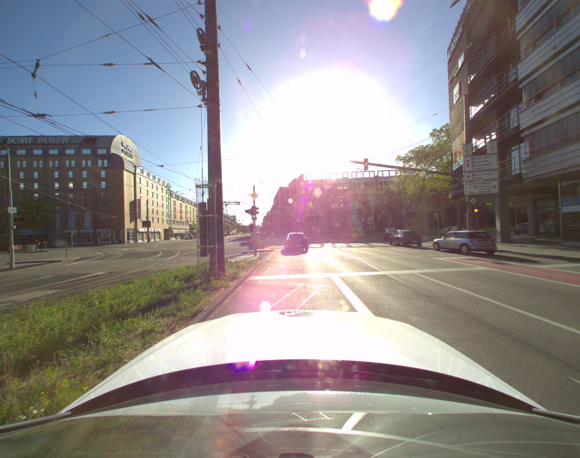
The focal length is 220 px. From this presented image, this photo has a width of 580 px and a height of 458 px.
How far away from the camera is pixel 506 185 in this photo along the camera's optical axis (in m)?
18.0

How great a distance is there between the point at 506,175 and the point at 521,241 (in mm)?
5471

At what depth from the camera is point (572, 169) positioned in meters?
11.7

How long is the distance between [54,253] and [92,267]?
23607 millimetres

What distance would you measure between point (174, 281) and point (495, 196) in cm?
2506

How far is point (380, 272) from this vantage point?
7.67m

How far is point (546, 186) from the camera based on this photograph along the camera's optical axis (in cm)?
1775

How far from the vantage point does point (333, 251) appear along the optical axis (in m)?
15.8

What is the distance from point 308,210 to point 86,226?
5712 cm

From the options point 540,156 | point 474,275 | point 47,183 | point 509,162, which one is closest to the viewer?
point 474,275

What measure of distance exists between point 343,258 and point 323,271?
3.67 meters

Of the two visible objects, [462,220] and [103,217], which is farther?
[103,217]

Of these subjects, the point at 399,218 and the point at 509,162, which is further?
the point at 399,218

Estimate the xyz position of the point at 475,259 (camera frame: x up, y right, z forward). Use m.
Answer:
(-1.49, 8.53, 10.20)

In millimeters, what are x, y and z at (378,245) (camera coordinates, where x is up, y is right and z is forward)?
(-1677, 8252, 21125)

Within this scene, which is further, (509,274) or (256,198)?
(256,198)

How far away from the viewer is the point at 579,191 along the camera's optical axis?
13328 millimetres

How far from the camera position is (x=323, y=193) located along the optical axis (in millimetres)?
70546

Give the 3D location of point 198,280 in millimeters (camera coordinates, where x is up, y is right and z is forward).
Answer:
(-1610, -2957, 6701)

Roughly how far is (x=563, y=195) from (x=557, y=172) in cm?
323

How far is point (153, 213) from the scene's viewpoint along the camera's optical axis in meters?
71.6

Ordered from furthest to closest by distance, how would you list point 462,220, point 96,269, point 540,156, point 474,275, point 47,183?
1. point 47,183
2. point 462,220
3. point 540,156
4. point 96,269
5. point 474,275

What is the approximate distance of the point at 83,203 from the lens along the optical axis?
55.1m
